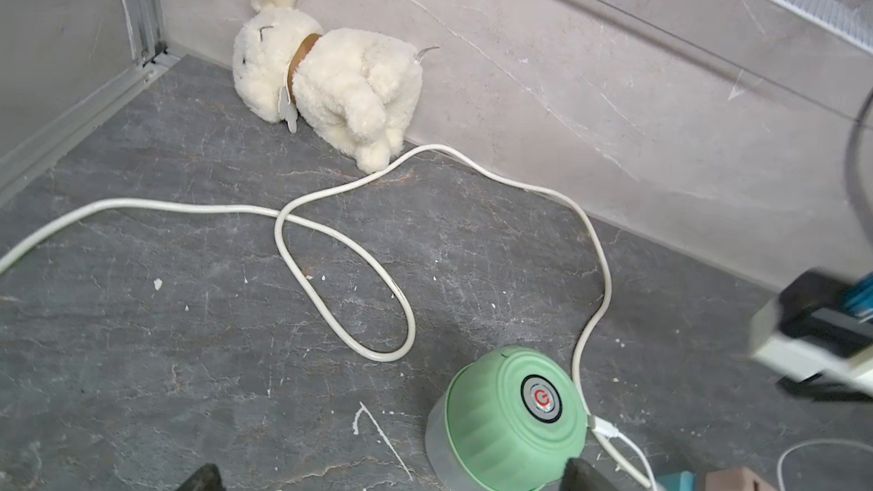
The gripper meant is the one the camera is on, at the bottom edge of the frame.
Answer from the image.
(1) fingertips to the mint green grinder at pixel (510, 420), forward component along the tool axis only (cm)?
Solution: 10.6 cm
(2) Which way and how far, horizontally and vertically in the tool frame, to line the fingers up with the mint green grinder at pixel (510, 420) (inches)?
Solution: Right 2.8 in, then down 3.6 in
